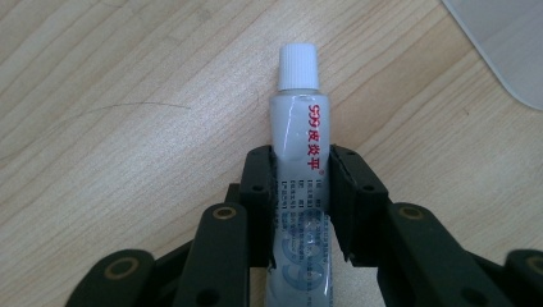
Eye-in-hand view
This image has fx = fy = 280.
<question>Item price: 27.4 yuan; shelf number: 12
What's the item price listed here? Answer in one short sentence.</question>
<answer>The item price is 27.4 yuan.</answer>
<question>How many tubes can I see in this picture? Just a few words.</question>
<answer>Just one tube.</answer>
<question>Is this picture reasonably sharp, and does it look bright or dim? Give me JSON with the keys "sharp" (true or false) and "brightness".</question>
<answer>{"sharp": true, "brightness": "somewhat dim"}</answer>
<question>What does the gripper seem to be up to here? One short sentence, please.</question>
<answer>It seems to be grasping a small white tube lying on a wood-grain surface.</answer>
<question>how far away is the white ribbed cap seen at column 297, row 65 from the camera in this shot</question>
<answer>About 85 millimetres</answer>
<question>the white ribbed cap seen at column 297, row 65 broader than 30 millimetres</question>
<answer>No</answer>
